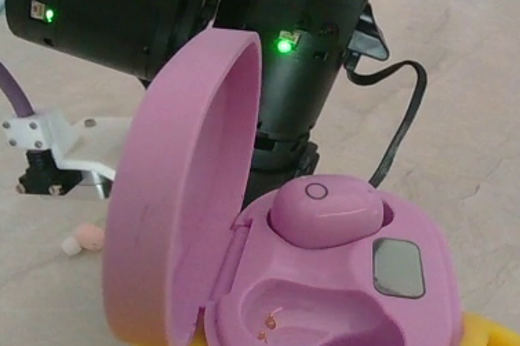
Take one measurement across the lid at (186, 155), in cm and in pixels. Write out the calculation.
Real span ≈ 4.4 cm
Edges: (142, 344), (216, 32)
Span in pixels = √((216 - 142)² + (344 - 32)²) = 321 px
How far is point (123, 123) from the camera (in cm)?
28.2
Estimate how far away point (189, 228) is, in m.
0.087
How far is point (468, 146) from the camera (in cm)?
46.1
